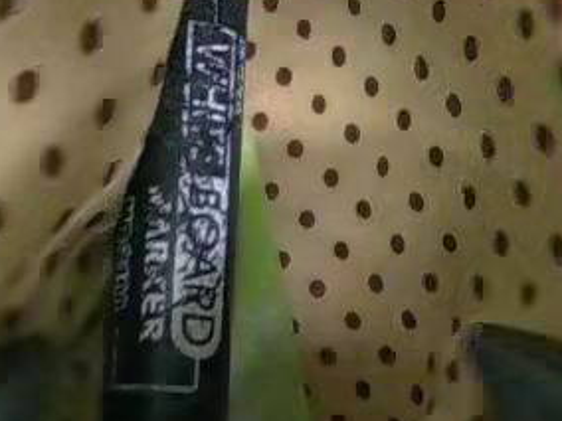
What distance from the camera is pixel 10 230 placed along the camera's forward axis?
85mm

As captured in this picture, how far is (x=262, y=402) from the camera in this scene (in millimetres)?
130

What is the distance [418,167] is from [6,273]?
73 millimetres

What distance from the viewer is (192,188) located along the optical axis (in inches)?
4.62

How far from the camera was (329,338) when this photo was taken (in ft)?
0.449

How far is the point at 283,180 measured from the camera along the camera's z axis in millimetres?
142

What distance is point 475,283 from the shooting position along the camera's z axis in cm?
12.0

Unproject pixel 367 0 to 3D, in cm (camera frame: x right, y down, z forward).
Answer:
(1.4, -3.4, 13.3)

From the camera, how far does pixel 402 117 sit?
138mm

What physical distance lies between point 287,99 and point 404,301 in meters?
0.042

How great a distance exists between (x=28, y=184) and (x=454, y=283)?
7.2cm

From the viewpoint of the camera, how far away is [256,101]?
0.145 m

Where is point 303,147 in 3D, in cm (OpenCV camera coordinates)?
(0.4, -1.1, 14.3)

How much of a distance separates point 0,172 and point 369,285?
0.075 m

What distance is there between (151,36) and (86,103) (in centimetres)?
1.5

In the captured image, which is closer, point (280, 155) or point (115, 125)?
point (115, 125)

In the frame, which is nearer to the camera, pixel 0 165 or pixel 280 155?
pixel 0 165

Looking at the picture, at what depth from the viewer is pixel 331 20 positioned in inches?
5.58

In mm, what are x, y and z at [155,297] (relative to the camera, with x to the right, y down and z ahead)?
(-19, 13, 113)

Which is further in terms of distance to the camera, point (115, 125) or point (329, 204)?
point (329, 204)
